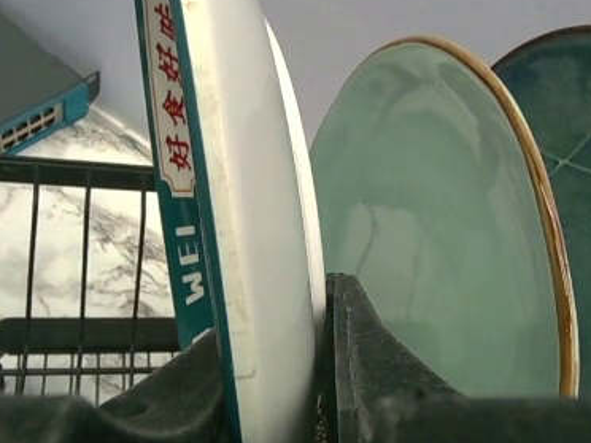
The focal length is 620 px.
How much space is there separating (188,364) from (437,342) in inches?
4.32

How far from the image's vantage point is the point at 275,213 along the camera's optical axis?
8.5 cm

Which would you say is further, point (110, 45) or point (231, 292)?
point (110, 45)

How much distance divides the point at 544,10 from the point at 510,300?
254mm

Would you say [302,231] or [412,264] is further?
[412,264]

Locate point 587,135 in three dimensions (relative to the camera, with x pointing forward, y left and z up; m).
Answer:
(0.221, -0.107, 0.032)

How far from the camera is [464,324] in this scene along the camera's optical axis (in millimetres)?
170

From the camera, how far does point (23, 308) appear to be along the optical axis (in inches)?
19.46

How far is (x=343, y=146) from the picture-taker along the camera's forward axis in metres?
0.250

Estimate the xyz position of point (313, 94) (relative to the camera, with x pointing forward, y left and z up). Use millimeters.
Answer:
(473, -14, 97)

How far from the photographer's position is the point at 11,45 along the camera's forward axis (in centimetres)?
58.5

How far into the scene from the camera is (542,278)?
133 mm

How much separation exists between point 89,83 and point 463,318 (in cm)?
51.1

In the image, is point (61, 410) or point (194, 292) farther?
point (194, 292)

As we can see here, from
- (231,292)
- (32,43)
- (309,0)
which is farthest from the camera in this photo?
(32,43)

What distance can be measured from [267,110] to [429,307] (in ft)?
0.394

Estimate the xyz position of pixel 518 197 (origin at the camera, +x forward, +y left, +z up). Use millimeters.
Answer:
(143, -53, 6)

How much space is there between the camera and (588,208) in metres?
0.224

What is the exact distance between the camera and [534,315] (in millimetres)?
136

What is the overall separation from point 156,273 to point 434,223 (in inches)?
15.27

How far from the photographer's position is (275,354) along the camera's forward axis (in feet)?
0.261

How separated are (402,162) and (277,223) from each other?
128 mm

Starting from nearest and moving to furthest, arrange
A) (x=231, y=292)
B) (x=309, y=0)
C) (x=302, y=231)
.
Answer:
(x=231, y=292), (x=302, y=231), (x=309, y=0)
